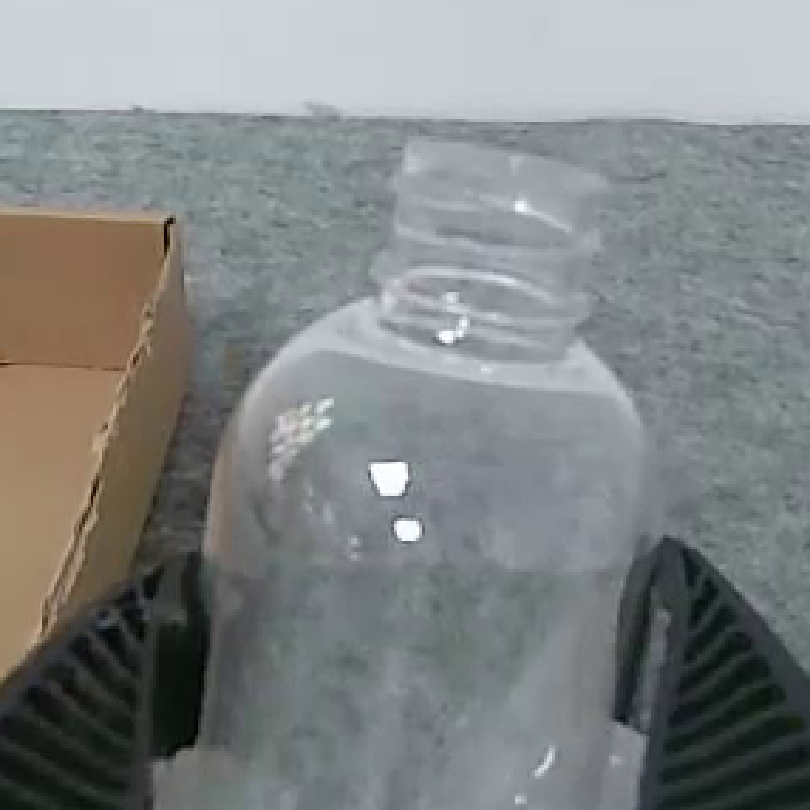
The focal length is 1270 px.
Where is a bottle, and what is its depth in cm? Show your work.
Pixel: (429, 516)
Opposite edges: (209, 558), (615, 600)
Span in pixels = sqrt((615 - 209)^2 + (600 - 558)^2) = 408 px
True span ≈ 4.0 cm
Depth = focal length * true span / span in pixels = 1270 * 4.0 / 408 = 12.5 cm
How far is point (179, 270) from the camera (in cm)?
34.5
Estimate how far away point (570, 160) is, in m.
0.476
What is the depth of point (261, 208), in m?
0.439
